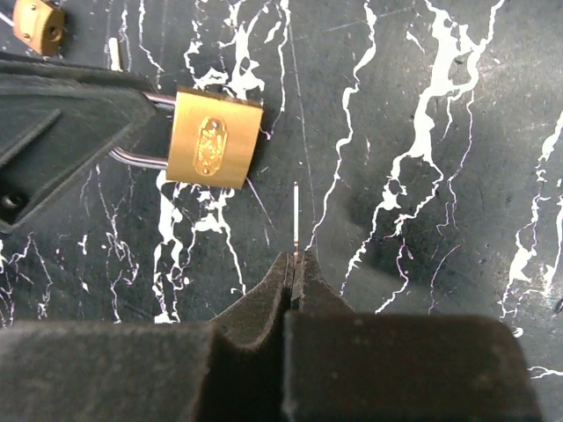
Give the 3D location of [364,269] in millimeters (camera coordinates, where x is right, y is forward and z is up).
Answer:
(44, 197, -31)

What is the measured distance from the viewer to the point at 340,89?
182 millimetres

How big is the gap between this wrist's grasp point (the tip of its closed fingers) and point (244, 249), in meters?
0.083

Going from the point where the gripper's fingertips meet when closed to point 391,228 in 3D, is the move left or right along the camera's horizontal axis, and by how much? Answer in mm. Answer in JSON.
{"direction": "right", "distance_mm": 48}

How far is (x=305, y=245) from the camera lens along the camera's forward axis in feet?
0.685

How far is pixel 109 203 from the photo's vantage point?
268 mm

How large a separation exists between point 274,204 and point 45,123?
10.9 cm

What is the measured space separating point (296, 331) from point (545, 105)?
6.41 inches

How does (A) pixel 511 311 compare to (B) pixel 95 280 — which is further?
(B) pixel 95 280

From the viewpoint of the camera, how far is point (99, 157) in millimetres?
176

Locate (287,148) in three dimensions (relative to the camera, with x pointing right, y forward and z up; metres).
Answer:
(0.003, 0.201, 0.033)

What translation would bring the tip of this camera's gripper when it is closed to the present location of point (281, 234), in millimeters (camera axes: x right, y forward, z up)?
(-5, 65, 6)

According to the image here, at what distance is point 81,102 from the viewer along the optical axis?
0.161m

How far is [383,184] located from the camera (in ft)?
0.600

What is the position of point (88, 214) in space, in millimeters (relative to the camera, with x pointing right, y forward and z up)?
(-135, 280, -2)

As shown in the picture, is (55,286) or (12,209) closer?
(12,209)

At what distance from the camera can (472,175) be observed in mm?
164

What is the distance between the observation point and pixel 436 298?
18.3 cm

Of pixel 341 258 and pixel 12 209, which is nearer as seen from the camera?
pixel 12 209

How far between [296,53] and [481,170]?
10.4cm

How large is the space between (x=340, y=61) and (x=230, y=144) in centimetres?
6.6

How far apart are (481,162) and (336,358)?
0.158m

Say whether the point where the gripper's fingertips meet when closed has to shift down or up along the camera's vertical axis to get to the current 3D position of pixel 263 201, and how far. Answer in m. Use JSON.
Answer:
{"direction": "up", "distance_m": 0.024}

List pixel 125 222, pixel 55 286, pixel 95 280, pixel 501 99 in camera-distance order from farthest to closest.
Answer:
pixel 55 286 > pixel 95 280 > pixel 125 222 > pixel 501 99

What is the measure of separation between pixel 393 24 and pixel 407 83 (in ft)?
0.087

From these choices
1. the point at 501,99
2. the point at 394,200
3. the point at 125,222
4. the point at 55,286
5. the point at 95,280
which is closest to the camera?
the point at 501,99

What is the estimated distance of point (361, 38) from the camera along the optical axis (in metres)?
0.173
